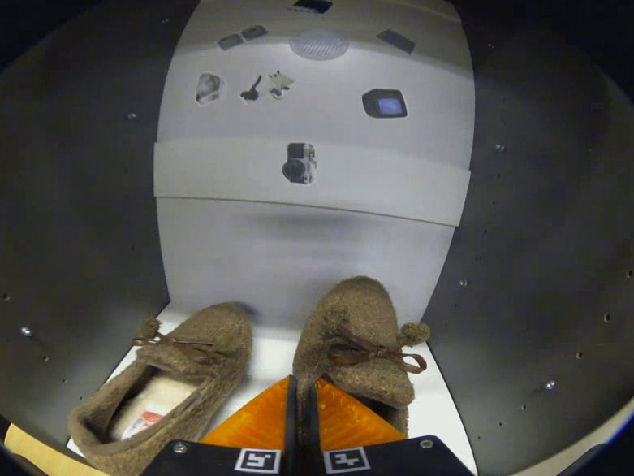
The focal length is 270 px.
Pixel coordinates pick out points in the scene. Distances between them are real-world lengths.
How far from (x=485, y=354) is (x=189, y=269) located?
0.340 m

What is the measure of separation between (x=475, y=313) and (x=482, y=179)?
15.6cm

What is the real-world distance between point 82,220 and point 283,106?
22.5 cm

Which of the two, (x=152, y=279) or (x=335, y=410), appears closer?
(x=335, y=410)

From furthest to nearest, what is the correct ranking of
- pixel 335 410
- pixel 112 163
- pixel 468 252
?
pixel 468 252 → pixel 112 163 → pixel 335 410

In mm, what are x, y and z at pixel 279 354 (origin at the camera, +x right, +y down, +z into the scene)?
(-39, 143, 259)

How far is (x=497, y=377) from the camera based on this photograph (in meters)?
0.154

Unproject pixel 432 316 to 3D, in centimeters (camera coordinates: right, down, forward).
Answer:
(14.8, 10.9, 30.1)

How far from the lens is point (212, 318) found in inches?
9.08

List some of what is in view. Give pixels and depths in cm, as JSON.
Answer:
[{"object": "shoe cabinet", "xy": [300, 250], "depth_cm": 29.2}, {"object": "pale shelf floor", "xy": [272, 352], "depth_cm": 26.2}]

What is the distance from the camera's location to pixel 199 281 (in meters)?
0.304

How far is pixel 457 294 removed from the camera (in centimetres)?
25.8

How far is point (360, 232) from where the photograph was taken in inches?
11.24

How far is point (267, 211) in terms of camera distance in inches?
10.92

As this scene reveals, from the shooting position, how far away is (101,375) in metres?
0.156

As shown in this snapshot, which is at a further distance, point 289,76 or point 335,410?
point 289,76

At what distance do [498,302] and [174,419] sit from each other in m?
0.265

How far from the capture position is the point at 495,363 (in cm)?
16.4
